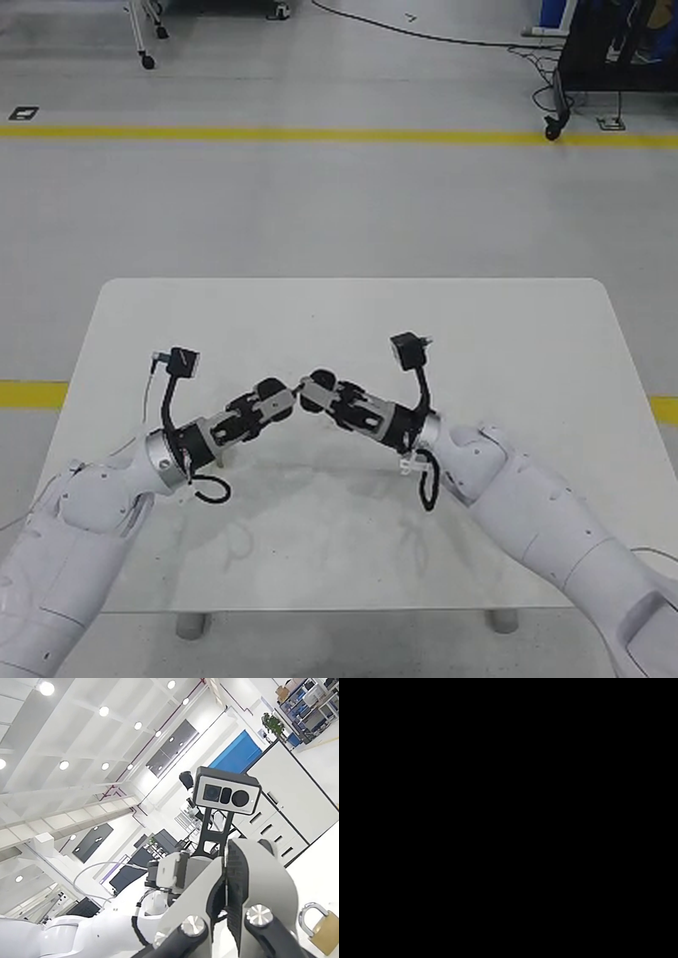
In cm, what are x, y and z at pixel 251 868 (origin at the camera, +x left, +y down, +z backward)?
(-3.2, 1.9, -9.3)

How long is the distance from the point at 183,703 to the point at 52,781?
3238mm

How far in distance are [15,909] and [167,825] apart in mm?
3437

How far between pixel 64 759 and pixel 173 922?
5168 mm

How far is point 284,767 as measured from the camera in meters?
1.816

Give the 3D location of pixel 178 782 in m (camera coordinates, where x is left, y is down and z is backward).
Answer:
(-0.250, -0.759, -5.741)

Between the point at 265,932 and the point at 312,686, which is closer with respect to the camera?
the point at 265,932

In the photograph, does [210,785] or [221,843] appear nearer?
[210,785]

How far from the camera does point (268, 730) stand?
17.826 feet

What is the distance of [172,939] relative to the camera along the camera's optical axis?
0.078 m

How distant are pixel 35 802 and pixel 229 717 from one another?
13.970 ft

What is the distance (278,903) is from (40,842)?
5.042m

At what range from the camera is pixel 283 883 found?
0.089m

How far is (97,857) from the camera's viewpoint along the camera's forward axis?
18.827ft

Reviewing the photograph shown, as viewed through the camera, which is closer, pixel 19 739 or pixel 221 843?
pixel 221 843

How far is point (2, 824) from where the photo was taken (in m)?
4.660

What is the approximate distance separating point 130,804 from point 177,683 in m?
2.731

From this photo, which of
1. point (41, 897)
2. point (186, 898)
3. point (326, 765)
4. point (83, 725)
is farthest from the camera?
point (41, 897)

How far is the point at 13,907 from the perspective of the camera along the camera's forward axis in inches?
202.79

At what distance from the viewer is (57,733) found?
429.3cm

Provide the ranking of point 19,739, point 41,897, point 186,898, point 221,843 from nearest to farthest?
point 186,898 < point 221,843 < point 19,739 < point 41,897

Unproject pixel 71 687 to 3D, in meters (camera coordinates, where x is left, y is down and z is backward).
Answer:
(1.284, -1.747, -3.887)

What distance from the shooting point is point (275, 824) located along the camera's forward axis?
6.041ft
